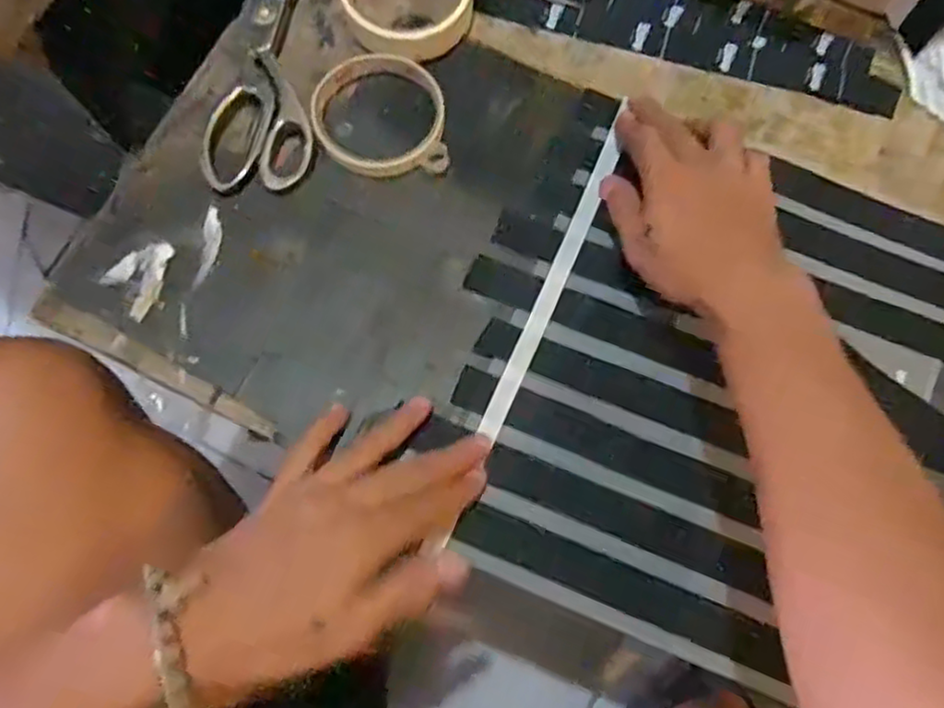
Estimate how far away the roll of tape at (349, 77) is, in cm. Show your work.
Opposite edges: (309, 115), (446, 115)
Physical size: about 9.0 cm
Apparent size = 446 - 309 = 137 px
Focal length: about 680 px
Distance from the camera = focal length * physical size / apparent size = 680 * 9.0 / 137 = 44.7 cm
